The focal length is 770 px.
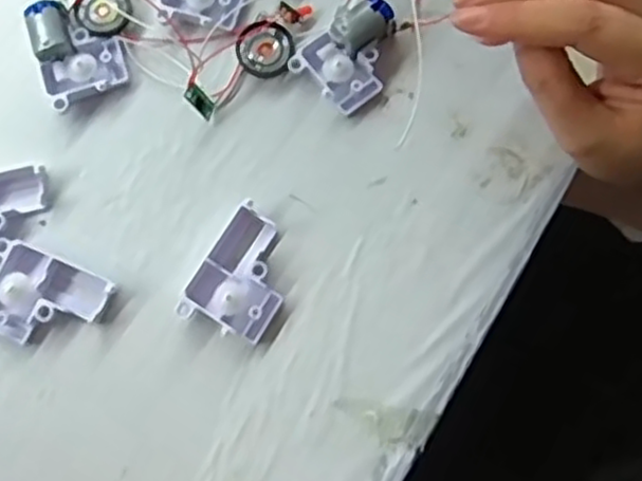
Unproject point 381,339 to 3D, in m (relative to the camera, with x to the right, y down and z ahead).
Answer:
(0.024, 0.039, 0.321)

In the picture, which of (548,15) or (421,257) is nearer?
(548,15)

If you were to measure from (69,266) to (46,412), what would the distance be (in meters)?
0.057

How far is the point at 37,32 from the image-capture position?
32.4 centimetres

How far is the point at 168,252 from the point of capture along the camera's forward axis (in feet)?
1.076

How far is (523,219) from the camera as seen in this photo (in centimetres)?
33.0

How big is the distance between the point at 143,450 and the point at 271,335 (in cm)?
6.5

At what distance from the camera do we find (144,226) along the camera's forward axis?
1.082ft

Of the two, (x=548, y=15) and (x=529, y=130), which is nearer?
(x=548, y=15)

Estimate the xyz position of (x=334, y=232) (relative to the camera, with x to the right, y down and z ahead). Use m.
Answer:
(0.006, -0.005, 0.330)

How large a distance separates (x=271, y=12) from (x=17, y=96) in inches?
4.76

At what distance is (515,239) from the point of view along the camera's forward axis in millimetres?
328

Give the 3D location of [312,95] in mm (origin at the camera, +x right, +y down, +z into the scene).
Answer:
(-4, -65, 336)

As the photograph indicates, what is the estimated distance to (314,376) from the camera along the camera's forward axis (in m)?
0.319

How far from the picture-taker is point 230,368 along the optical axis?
0.319m

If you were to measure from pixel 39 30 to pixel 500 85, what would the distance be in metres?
0.205

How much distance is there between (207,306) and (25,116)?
0.393 ft

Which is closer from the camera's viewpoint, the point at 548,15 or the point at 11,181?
the point at 548,15

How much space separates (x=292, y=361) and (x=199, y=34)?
150 mm

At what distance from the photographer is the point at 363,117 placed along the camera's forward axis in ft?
1.109

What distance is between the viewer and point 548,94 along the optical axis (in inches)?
11.16
